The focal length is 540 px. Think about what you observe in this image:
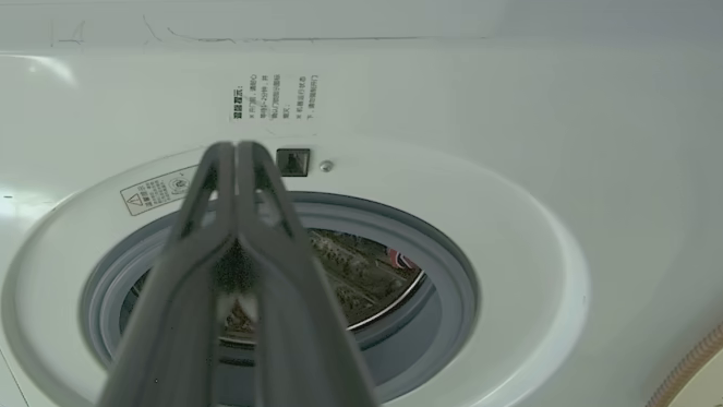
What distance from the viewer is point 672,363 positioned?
594mm

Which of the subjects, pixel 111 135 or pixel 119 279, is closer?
pixel 111 135

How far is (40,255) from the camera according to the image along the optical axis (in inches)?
14.74

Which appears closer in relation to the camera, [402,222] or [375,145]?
[375,145]

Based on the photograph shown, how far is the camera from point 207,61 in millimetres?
273

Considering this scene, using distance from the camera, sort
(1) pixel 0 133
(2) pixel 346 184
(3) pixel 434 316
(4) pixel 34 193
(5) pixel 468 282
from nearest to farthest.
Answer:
(1) pixel 0 133, (4) pixel 34 193, (2) pixel 346 184, (5) pixel 468 282, (3) pixel 434 316

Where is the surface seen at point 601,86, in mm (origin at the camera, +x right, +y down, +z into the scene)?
(135, -68, 338)

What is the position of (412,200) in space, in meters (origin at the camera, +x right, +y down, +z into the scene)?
(0.035, -0.003, 0.408)

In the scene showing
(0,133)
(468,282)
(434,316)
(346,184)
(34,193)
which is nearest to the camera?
(0,133)

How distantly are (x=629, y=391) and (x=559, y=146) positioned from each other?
1.195 feet

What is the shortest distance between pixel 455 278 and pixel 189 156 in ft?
0.802

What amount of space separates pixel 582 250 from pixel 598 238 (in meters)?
0.014

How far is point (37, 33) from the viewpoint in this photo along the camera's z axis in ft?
0.825

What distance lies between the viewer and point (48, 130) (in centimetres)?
28.2

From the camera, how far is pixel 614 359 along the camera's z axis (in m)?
0.570

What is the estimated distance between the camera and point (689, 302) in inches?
20.44

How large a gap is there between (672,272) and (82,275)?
46.1cm

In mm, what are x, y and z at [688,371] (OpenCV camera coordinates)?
(266, 136, 533)

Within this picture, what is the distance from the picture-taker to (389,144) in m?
0.338

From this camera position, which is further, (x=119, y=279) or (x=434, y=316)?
(x=434, y=316)

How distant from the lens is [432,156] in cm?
37.7

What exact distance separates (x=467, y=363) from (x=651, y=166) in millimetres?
274

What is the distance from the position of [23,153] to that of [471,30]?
272 millimetres
